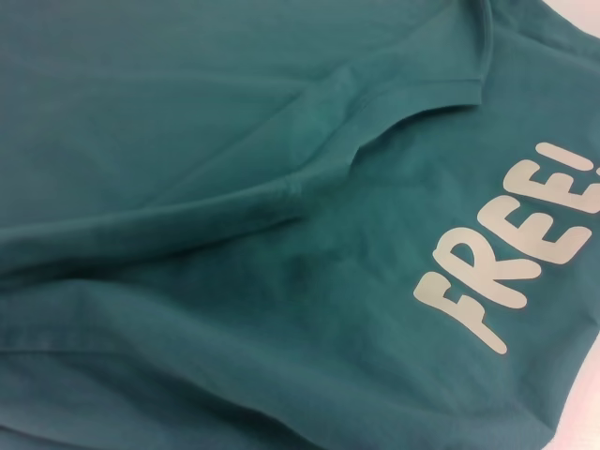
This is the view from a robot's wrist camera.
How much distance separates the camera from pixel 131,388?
Approximately 8.8 in.
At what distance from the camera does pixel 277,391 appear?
Approximately 8.9 in.
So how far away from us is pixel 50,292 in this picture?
Approximately 9.7 in.
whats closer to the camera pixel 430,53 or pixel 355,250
Pixel 355,250.
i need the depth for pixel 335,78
Approximately 15.2 in.
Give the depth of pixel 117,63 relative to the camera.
Approximately 14.2 in.
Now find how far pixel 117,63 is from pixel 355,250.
Approximately 7.7 in.
